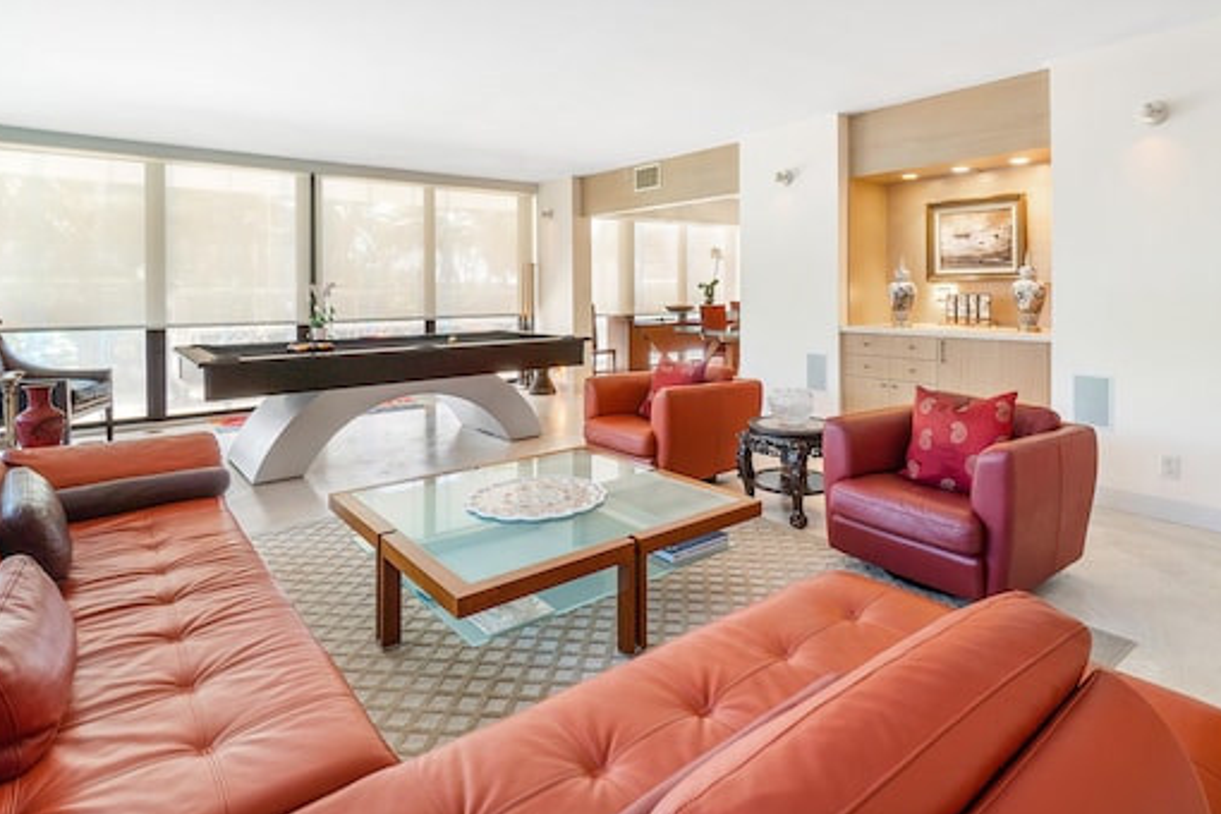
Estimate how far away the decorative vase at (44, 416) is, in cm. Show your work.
Endpoints: (40, 384), (40, 447)
Real span: about 29.3 cm
Apparent span = 447 - 384 = 63 px
Focal length: about 700 px
Depth = focal length * real span / apparent span = 700 * 29.3 / 63 = 325.6 cm
